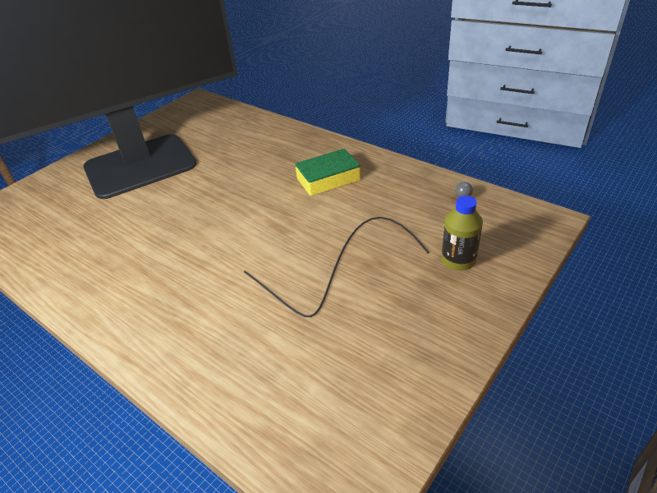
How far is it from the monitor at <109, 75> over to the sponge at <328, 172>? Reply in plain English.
The segment joining the monitor at <109, 75> and the sponge at <328, 172> has a length of 46.4 cm.
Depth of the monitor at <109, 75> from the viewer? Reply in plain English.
Along the camera's viewing axis, the monitor at <109, 75> is 101.1 cm out.
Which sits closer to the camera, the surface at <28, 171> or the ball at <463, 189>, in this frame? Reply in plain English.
Looking at the surface at <28, 171> and the ball at <463, 189>, what sits nearer the lens is the ball at <463, 189>.
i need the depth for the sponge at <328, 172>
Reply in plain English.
The z-distance from the camera to the sponge at <328, 172> is 101.9 cm.
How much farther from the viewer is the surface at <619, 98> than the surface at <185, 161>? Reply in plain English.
Behind the surface at <185, 161>, at a greater camera distance, sits the surface at <619, 98>, by 134.9 cm.
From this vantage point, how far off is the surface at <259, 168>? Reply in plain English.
From the viewpoint of this photo, the surface at <259, 168> is 111.6 cm away.
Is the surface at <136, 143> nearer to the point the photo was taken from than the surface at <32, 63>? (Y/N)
N
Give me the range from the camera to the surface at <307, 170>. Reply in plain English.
The camera is separated from the surface at <307, 170> by 102.8 cm.
